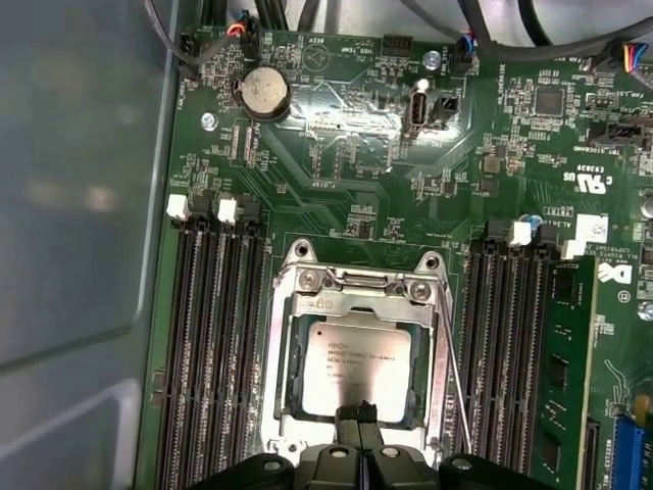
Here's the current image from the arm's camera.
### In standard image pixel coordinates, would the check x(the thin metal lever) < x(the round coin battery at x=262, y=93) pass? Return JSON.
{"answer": "no"}

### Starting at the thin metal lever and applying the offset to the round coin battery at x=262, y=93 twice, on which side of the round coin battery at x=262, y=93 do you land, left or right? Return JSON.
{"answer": "left"}

